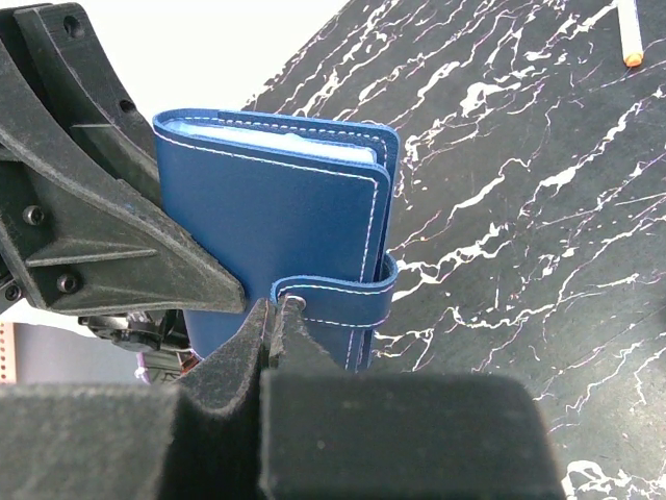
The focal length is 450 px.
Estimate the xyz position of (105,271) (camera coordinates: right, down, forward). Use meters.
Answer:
(-0.081, 0.008, 0.155)

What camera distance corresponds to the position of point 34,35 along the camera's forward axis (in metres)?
0.145

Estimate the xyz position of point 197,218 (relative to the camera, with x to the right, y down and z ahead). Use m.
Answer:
(-0.043, -0.010, 0.140)

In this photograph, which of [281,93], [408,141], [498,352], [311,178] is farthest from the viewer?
[281,93]

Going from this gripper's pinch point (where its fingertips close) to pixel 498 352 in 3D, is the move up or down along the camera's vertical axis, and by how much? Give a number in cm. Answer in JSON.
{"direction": "down", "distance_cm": 6.5}

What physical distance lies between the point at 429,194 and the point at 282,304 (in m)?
0.348

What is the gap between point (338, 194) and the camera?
0.124 m

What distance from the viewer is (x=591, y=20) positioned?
1.440 ft

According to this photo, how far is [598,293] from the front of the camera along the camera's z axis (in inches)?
14.17

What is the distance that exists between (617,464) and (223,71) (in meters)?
0.629

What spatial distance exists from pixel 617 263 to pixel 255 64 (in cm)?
52.7

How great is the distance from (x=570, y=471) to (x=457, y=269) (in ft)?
0.572

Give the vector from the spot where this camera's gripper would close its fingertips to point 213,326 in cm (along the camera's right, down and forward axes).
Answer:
(-2.4, 0.9, 1.4)

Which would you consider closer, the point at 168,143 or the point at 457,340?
the point at 168,143

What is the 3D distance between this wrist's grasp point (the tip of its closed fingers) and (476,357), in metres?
0.282

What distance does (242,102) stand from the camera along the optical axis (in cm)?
64.2

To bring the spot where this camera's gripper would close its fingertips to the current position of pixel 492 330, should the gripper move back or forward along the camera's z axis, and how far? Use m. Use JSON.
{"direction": "forward", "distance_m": 0.238}

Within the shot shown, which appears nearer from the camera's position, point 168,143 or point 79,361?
point 168,143

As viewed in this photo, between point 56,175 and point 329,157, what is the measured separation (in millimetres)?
85

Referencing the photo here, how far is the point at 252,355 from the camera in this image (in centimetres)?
9.1

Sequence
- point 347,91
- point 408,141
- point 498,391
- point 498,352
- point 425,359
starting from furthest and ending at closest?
point 347,91
point 408,141
point 425,359
point 498,352
point 498,391

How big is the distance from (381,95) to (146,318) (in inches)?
14.01

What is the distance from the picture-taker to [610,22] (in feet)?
1.411

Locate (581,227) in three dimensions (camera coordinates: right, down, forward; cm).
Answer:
(20.1, -1.8, 38.2)

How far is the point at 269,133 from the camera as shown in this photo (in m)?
0.130

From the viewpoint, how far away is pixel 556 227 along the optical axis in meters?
0.391

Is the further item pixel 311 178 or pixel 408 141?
pixel 408 141
